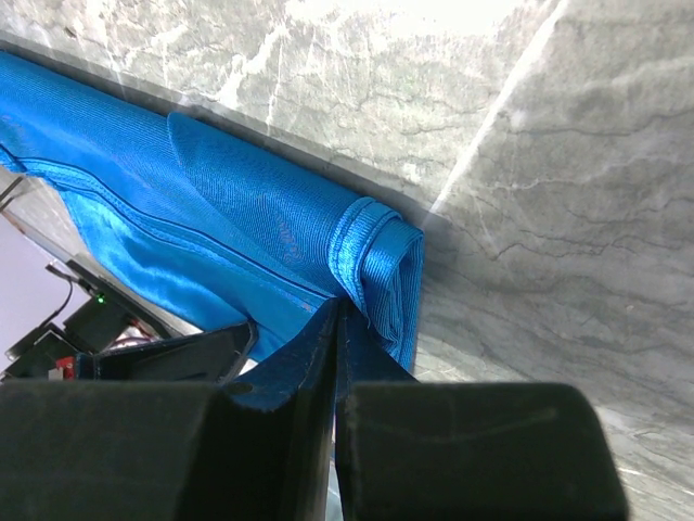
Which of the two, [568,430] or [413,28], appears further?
[413,28]

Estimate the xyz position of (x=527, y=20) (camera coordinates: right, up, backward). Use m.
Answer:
(0.023, 0.032, -0.057)

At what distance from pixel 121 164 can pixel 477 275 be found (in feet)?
0.42

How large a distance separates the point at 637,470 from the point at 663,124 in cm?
11.2

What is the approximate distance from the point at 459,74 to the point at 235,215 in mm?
76

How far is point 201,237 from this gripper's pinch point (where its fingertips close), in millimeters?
69

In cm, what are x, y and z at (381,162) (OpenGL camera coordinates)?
(0.6, 2.1, -9.3)

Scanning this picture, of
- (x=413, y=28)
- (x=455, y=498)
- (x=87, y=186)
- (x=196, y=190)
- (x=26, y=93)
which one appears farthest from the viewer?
(x=87, y=186)

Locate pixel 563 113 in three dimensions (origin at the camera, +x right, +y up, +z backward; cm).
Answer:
(3.1, 2.2, -6.3)

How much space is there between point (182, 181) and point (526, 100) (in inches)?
4.20

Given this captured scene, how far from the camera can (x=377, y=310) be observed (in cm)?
11.4

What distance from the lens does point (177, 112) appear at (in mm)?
129

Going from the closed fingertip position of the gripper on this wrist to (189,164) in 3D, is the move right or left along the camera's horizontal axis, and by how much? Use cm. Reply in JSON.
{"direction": "left", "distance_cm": 4.2}

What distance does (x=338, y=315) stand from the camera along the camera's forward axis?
128mm

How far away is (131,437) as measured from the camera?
0.103 ft

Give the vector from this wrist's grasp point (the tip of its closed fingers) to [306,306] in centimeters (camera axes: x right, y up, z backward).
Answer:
(-1.4, -0.1, -2.3)

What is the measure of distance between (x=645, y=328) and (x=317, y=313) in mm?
84

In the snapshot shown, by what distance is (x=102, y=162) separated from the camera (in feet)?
0.53

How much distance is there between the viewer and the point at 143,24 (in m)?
0.11

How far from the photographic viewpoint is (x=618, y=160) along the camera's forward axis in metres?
0.06

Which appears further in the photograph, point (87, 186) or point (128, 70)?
point (87, 186)

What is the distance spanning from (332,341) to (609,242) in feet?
0.21

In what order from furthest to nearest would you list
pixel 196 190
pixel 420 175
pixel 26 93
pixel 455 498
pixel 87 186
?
pixel 87 186 > pixel 26 93 > pixel 196 190 > pixel 420 175 > pixel 455 498

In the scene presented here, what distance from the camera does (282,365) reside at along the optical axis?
0.09 m

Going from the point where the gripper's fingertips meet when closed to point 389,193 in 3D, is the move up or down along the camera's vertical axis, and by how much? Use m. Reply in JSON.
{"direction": "up", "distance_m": 0.033}

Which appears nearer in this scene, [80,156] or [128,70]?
[128,70]

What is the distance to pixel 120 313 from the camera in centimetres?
56.0
